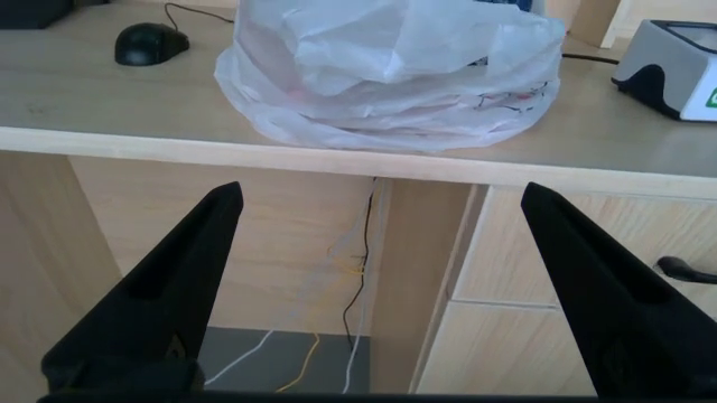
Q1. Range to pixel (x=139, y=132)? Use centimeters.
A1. 25.9 centimeters.

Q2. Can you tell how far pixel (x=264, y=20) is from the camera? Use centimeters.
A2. 20.2 centimeters.

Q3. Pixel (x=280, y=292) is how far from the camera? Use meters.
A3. 1.042 meters.

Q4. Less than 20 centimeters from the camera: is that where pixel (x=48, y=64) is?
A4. No.

